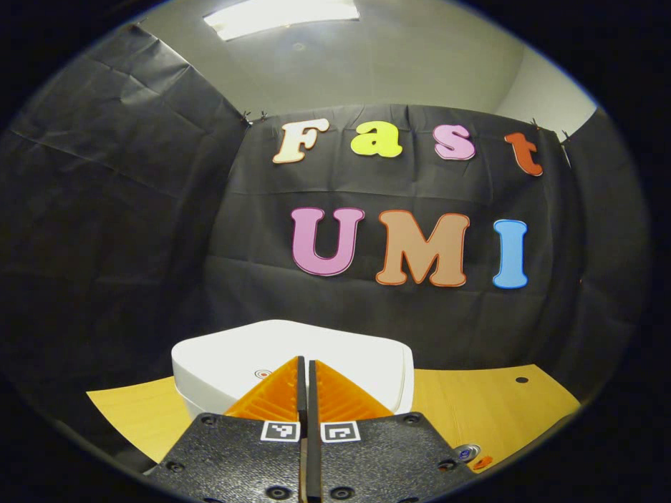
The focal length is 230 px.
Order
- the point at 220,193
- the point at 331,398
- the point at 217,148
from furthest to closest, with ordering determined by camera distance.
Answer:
1. the point at 220,193
2. the point at 217,148
3. the point at 331,398

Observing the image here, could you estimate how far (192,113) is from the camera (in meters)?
0.625

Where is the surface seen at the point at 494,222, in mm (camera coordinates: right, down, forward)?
(607, -121, 700)

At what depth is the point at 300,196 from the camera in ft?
2.980

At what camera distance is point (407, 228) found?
786 mm

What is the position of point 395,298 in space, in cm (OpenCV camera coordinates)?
(21.5, 18.5, 76.7)

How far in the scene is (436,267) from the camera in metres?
0.744

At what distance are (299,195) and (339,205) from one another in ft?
0.596

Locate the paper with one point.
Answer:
(481, 463)

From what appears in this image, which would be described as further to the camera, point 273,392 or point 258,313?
point 258,313

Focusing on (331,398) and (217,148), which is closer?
(331,398)

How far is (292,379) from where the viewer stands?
0.114 meters

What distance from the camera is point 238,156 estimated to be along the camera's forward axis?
3.302 ft

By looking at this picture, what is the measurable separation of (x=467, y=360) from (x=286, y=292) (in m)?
0.781

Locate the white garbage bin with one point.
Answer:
[223,358]

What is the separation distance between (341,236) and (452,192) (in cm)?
47.5

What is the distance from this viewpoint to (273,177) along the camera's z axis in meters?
0.946

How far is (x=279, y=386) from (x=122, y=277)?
30.35 inches

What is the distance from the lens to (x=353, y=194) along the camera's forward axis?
85.7 centimetres
